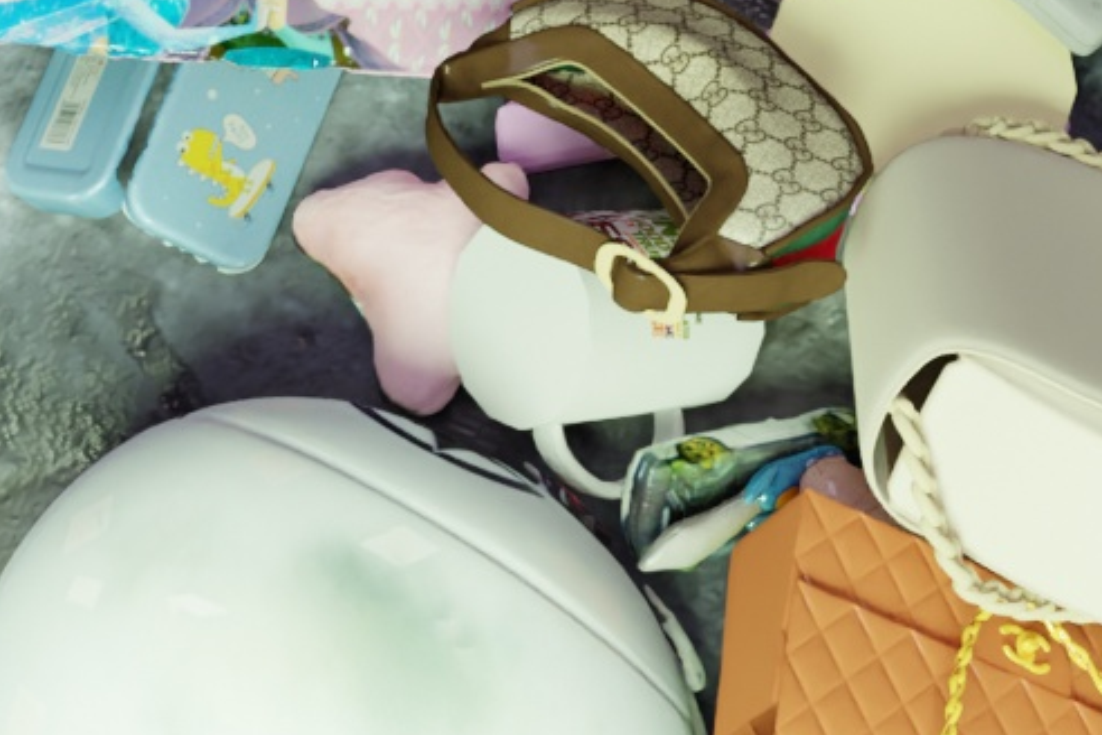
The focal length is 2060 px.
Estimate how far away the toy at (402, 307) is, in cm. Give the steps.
Edges: (404, 170), (404, 409)
Physical span ≈ 9.2 cm
Span in the image = 409 − 170 = 239 px
Depth = focal length × physical span ÷ span in the image = 2060 × 9.2 ÷ 239 = 79.3 cm
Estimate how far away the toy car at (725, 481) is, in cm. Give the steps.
Edges: (623, 497), (856, 452)
Physical span ≈ 8.7 cm
Span in the image = √((856 − 623)² + (497 − 452)²) = 237 px
Depth = focal length × physical span ÷ span in the image = 2060 × 8.7 ÷ 237 = 75.6 cm
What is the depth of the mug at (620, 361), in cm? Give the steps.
Edges: (451, 275), (751, 375)
Physical span ≈ 11.5 cm
Span in the image = √((751 − 451)² + (375 − 275)²) = 316 px
Depth = focal length × physical span ÷ span in the image = 2060 × 11.5 ÷ 316 = 75.0 cm
